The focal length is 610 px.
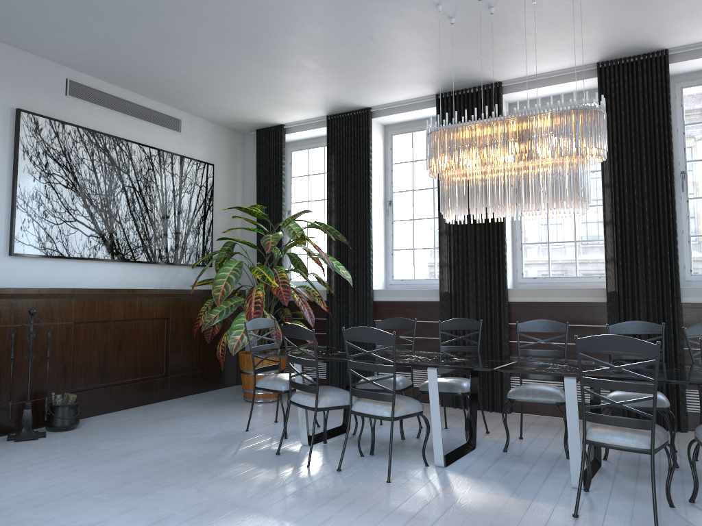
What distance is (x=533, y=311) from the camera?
232 inches

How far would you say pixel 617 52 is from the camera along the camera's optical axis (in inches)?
214

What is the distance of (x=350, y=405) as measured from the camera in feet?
13.3

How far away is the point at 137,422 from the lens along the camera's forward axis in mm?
5546

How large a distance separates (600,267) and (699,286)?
0.85 meters

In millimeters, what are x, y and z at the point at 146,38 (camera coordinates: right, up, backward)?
(-1717, 1685, -5098)

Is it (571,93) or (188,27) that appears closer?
(188,27)

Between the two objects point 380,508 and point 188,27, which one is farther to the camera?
point 188,27

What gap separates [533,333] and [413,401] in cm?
227

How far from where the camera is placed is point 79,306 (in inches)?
225

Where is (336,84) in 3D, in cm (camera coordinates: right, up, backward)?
(-15, 158, -624)

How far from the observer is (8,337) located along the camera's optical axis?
508 centimetres

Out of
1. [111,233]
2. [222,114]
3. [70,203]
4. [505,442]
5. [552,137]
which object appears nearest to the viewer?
[552,137]

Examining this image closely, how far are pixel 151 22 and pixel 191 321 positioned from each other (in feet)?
11.5

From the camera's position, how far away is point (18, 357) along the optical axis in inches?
203

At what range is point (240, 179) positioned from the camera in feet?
26.5

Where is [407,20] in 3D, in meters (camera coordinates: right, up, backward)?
(0.44, 1.72, -4.77)

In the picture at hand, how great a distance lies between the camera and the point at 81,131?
582 centimetres

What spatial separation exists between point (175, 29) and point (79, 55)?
1.14 metres

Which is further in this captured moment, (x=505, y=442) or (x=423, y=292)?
(x=423, y=292)

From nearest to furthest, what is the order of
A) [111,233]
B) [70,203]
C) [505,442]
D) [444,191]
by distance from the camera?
[444,191] → [505,442] → [70,203] → [111,233]

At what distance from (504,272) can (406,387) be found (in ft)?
5.58

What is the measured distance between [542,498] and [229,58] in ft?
14.3
